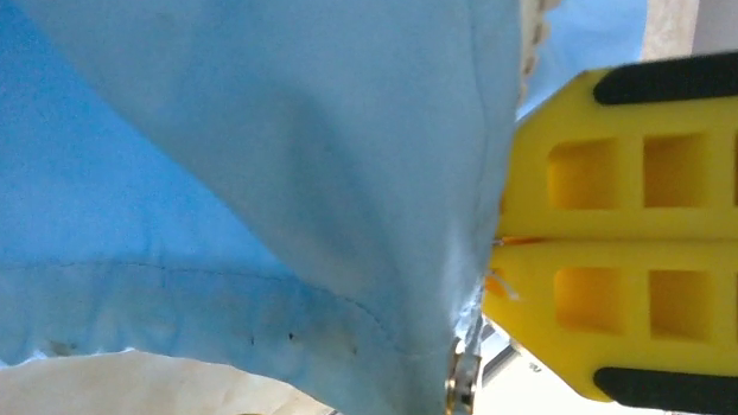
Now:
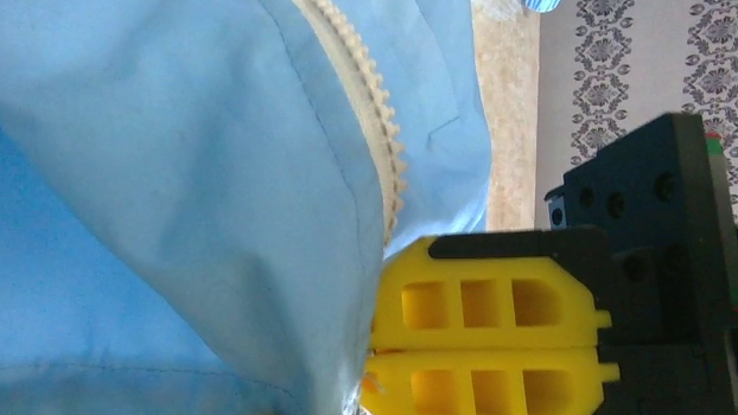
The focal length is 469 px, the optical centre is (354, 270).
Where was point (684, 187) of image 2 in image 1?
out of view
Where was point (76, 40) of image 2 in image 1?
out of view
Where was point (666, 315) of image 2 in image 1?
out of view
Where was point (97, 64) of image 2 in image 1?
out of view
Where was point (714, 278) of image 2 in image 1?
out of view
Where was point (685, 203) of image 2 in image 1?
out of view
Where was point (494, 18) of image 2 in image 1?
out of view
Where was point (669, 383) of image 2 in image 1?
out of view
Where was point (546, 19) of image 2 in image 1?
out of view
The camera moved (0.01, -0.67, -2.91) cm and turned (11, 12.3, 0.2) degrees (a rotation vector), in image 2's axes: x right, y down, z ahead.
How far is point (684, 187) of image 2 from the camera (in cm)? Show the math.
Same point in image 1: out of view, so can't triangulate
Depth by eye ≈ 10.1 cm
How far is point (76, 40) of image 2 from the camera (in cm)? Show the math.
Same point in image 1: out of view, so can't triangulate
Depth by eye ≈ 7.3 cm
